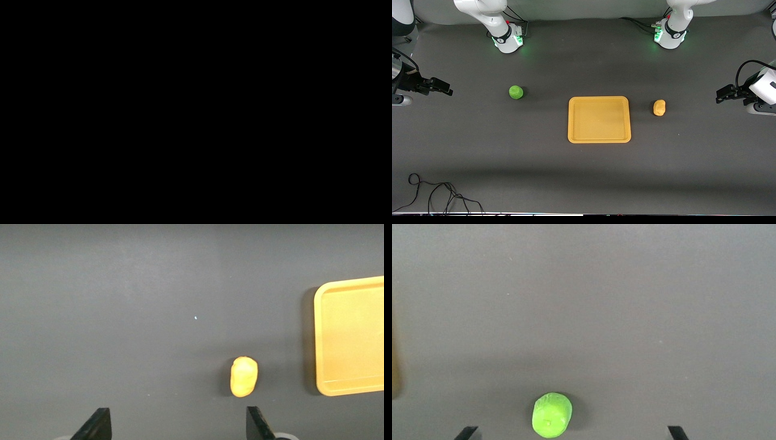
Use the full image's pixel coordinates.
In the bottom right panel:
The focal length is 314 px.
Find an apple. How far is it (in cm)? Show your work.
Pixel: (552, 414)
Endpoints: (547, 438), (556, 392)
Apparent span = √((556 − 547)² + (438 − 392)²) = 47 px
Actual span ≈ 8.5 cm
Distance = focal length × actual span / apparent span = 314 × 8.5 / 47 = 56.8 cm
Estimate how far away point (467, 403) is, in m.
0.621
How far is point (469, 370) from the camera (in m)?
0.606
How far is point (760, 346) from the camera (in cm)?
57.6
